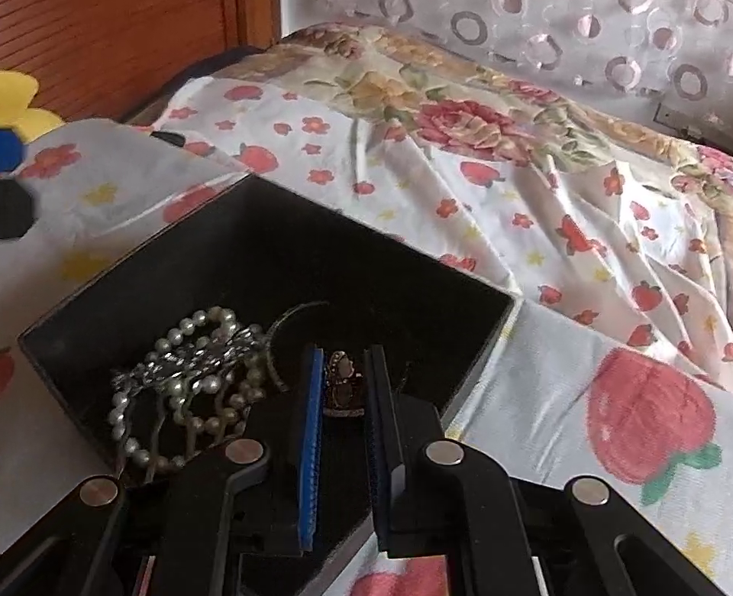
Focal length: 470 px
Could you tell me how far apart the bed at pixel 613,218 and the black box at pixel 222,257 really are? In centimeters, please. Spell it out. Seventy-one centimetres.
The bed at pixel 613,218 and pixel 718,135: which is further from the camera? Pixel 718,135.
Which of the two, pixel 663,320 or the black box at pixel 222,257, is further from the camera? Pixel 663,320.
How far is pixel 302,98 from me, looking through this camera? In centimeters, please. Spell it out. Eighty-nine centimetres.
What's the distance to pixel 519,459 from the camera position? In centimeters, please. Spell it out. Eighteen centimetres.
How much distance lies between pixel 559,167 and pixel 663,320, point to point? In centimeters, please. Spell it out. Thirty-eight centimetres.
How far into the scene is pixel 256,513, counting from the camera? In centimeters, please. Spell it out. Seven centimetres.
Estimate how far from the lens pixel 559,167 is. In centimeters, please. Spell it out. Eighty-one centimetres.
